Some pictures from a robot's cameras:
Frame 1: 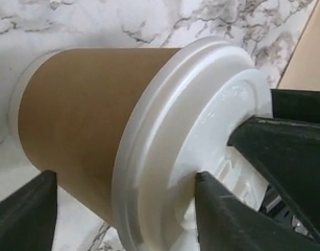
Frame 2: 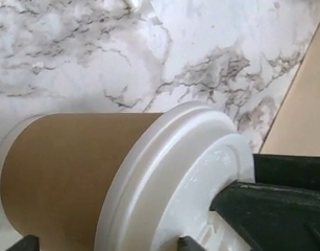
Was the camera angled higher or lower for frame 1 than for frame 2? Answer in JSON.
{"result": "lower"}
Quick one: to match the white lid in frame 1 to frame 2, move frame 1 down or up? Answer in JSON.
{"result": "down"}
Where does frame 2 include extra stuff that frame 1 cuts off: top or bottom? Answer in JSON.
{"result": "top"}
